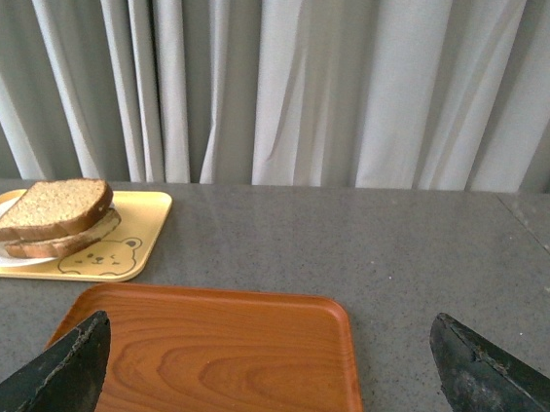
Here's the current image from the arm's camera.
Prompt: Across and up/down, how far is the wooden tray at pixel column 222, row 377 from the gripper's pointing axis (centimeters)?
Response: 2.4 to the left; 22.7 down

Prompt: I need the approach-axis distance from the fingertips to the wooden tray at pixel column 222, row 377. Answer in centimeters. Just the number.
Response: 17.2

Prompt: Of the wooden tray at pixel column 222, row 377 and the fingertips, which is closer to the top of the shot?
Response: the fingertips

